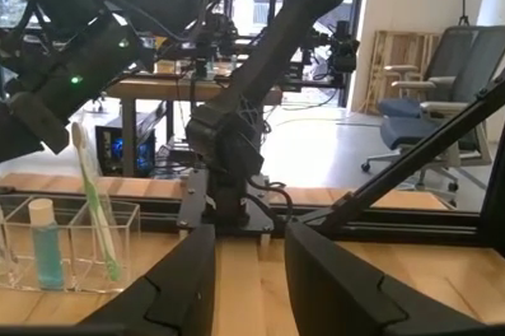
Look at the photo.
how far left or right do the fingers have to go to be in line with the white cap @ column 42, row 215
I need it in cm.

Left: 18.3cm.

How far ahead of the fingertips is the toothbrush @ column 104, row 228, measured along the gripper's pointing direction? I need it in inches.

11.3in.

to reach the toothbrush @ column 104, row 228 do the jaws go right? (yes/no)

No.

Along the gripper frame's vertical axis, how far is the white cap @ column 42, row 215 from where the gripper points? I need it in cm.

Down: 12.7cm.

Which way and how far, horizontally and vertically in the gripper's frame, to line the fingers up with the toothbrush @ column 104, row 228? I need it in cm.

Left: 12.8cm and down: 15.2cm.

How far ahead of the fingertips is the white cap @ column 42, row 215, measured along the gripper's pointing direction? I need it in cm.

26.8cm.

